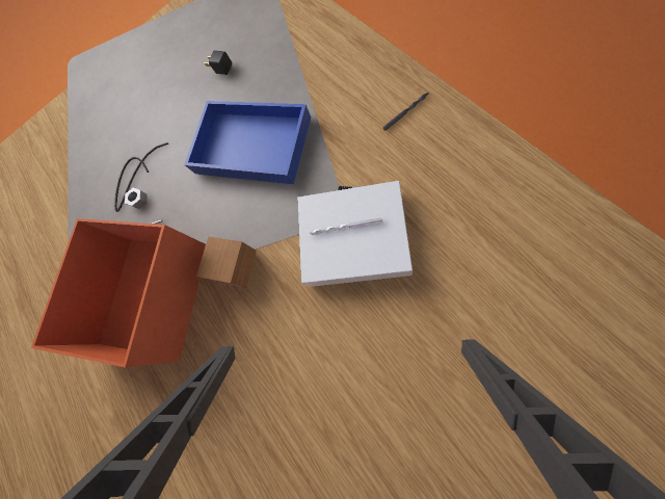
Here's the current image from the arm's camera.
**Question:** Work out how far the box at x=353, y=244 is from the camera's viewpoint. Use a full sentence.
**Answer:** The scene depth at the box at x=353, y=244 is 14.2 in.

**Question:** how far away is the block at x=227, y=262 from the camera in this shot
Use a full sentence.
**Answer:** The depth of the block at x=227, y=262 is 14.8 in.

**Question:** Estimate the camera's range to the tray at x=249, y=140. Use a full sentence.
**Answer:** The camera sees the tray at x=249, y=140 at a depth of 18.2 in.

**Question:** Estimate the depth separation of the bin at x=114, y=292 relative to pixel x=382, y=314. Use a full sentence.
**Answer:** Behind pixel x=382, y=314, at a greater camera distance, sits the bin at x=114, y=292, by 3.1 in.

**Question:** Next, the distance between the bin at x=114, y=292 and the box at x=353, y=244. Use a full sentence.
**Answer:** The vector from the bin at x=114, y=292 to the box at x=353, y=244 has a length of 13.6 in.

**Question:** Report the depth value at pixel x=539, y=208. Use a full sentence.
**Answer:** Relative to the camera, pixel x=539, y=208 sits at a depth of 14.0 in.

